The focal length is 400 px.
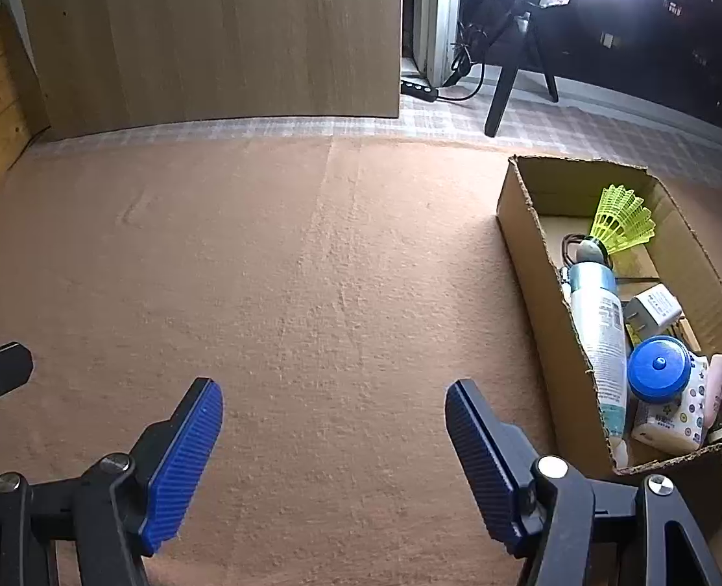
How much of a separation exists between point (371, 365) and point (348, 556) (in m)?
0.127

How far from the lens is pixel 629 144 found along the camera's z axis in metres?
0.454

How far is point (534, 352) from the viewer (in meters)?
0.272

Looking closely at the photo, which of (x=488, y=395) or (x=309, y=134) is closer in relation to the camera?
(x=488, y=395)

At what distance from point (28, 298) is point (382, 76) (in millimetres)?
461

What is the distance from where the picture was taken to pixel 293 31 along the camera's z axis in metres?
0.387

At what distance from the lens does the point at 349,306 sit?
0.298 meters

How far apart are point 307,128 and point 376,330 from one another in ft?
0.933

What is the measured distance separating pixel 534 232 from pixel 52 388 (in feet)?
1.287

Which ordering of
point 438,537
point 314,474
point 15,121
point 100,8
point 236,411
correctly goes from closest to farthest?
1. point 438,537
2. point 314,474
3. point 236,411
4. point 100,8
5. point 15,121

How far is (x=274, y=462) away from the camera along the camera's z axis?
0.751ft

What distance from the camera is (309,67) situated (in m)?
0.419

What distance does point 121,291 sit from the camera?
0.999 ft

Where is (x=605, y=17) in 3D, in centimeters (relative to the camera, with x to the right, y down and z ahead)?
(39.0, -41.6, 42.1)

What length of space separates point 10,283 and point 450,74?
0.615m

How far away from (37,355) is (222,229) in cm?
21.0

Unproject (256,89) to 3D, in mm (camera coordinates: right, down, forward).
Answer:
(-127, -254, 441)

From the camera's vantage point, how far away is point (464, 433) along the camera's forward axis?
0.099 meters

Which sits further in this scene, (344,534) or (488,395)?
(488,395)

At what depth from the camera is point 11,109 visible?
42.2 centimetres

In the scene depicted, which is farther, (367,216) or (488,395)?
(367,216)

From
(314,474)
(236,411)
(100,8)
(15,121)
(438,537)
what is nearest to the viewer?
(438,537)

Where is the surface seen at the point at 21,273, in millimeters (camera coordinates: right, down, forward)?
(-365, -19, 318)
